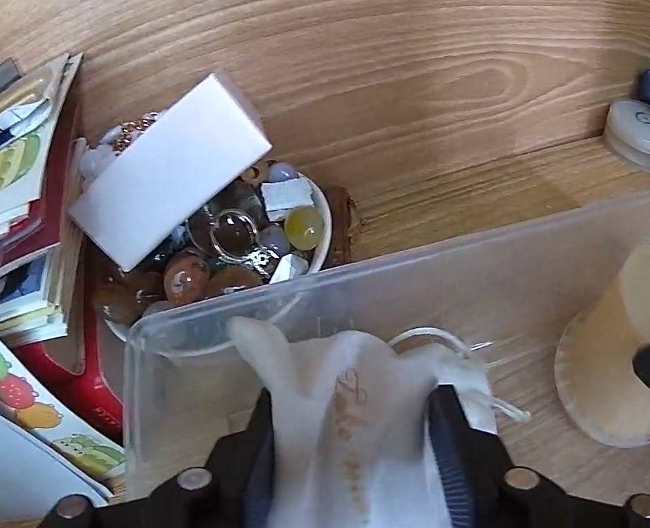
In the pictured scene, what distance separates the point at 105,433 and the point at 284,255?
10.9cm

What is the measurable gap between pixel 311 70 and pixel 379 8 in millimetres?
47

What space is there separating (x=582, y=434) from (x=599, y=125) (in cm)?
25.5

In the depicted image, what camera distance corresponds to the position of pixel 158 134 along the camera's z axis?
0.126m

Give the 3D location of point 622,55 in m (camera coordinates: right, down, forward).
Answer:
(0.219, -0.164, 0.235)

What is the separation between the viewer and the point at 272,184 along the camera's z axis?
0.182m

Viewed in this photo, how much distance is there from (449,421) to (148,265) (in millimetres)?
124

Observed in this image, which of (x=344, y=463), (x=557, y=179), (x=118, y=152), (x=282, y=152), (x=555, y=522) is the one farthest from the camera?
(x=557, y=179)

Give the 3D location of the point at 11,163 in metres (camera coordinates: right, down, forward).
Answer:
(-0.090, -0.030, 0.095)

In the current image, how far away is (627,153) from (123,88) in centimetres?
33.0

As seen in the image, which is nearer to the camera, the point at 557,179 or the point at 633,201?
the point at 633,201

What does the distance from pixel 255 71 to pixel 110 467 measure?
0.194m

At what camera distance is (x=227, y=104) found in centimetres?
12.7

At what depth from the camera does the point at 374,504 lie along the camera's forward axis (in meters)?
0.102

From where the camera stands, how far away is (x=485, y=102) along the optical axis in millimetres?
239

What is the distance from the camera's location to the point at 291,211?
176 millimetres

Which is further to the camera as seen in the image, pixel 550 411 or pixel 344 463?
pixel 550 411

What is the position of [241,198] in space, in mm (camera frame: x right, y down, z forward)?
(-34, -27, 171)

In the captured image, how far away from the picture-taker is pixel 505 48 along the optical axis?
0.707 ft

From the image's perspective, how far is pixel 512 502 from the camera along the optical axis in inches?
2.56

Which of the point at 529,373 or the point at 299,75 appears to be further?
the point at 299,75

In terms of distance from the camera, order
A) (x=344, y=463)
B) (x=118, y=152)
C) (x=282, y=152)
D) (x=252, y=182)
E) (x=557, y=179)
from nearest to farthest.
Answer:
1. (x=344, y=463)
2. (x=118, y=152)
3. (x=252, y=182)
4. (x=282, y=152)
5. (x=557, y=179)

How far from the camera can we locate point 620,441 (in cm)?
13.4
